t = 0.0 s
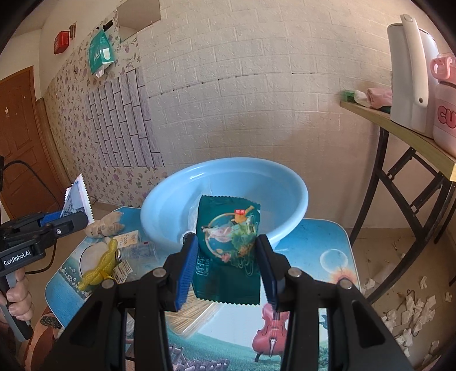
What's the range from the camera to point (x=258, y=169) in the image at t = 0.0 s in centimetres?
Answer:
34.8 cm.
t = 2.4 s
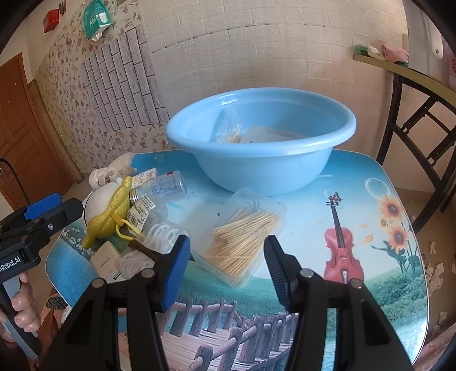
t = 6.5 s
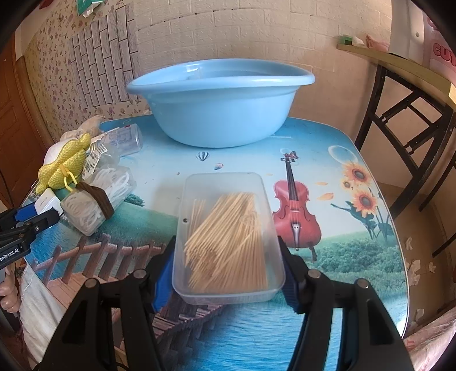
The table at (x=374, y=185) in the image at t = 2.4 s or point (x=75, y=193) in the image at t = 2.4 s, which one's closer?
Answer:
The table at (x=374, y=185) in the image at t = 2.4 s.
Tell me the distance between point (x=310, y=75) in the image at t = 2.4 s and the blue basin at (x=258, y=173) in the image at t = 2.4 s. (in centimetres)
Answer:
63.7 cm.
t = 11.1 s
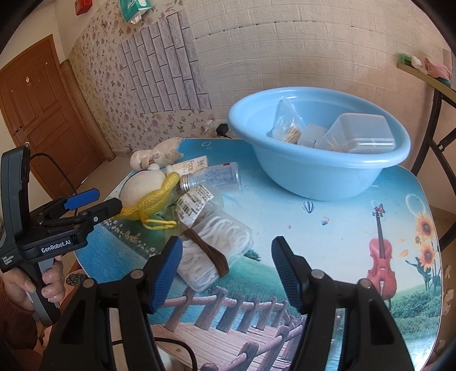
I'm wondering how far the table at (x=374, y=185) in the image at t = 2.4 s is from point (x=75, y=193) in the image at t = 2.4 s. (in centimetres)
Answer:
225.7 cm.
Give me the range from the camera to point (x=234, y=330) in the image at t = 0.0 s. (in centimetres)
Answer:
16.0 cm.
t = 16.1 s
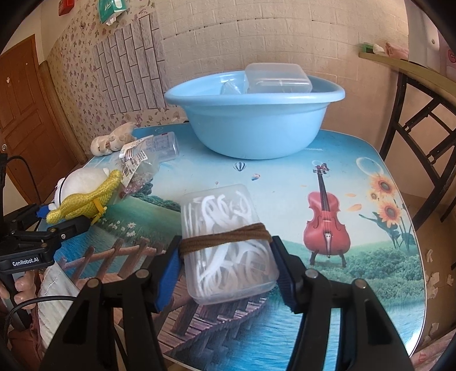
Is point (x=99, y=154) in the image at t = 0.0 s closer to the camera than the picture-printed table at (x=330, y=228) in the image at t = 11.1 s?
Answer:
No.
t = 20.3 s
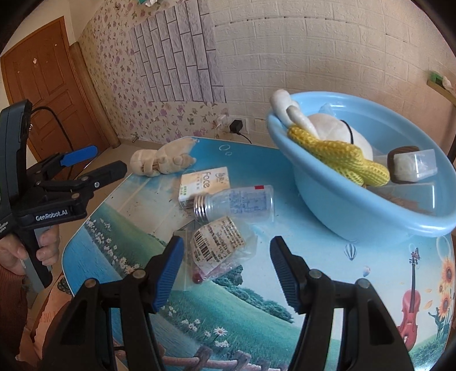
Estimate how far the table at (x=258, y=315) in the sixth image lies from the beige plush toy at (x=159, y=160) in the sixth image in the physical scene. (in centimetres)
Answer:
22.8 cm.
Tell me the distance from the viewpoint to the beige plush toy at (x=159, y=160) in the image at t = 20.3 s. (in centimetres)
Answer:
24.4 cm.
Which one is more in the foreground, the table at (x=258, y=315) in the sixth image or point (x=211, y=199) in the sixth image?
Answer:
The table at (x=258, y=315) in the sixth image.
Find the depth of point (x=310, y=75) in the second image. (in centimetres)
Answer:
54.9 cm.
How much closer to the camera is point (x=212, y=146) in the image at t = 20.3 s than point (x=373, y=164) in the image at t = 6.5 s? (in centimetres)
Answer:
42.4 cm.
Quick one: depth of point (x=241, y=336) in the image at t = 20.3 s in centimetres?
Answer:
10.4 cm.
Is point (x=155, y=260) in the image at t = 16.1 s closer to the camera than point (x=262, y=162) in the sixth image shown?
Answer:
Yes.
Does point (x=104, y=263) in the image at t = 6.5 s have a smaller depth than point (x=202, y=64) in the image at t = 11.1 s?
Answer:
Yes.
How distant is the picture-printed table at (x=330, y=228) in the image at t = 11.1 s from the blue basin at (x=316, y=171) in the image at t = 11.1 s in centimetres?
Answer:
7.3 cm.
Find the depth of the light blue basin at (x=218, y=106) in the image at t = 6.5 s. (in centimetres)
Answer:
15.5 cm.
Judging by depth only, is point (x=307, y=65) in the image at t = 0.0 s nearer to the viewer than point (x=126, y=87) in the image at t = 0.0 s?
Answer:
Yes.
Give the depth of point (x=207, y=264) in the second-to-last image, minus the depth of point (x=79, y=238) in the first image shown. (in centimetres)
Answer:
-104.9 cm.
